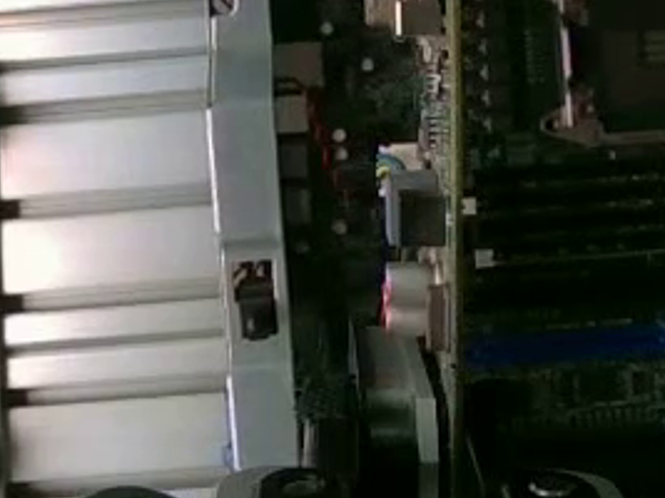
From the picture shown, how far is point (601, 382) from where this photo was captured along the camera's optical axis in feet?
1.322

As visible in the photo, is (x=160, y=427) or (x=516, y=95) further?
(x=160, y=427)

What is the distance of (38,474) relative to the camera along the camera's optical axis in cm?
42.9

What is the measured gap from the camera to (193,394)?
16.67 inches

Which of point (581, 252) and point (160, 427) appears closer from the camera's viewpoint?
point (581, 252)

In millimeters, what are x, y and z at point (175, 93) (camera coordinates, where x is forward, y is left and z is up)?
(409, 66, 65)

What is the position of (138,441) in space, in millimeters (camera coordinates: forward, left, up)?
(426, 81, -80)

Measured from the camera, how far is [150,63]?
1.337 ft

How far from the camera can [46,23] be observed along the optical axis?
0.407 meters

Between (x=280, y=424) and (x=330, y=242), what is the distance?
5.87 inches

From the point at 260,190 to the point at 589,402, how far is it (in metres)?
0.214

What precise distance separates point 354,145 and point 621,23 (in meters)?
0.118

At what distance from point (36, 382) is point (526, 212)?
0.709ft

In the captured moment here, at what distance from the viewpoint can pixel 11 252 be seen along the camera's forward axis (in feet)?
1.374

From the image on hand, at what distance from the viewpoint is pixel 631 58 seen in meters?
0.385

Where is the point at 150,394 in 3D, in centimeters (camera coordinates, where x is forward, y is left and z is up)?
(42.5, 7.6, -6.0)

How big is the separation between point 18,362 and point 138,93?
0.124m

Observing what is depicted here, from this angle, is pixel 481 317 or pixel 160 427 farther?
pixel 160 427

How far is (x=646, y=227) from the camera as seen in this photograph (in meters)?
0.393

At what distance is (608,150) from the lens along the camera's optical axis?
1.279 ft

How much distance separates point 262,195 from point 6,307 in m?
0.216
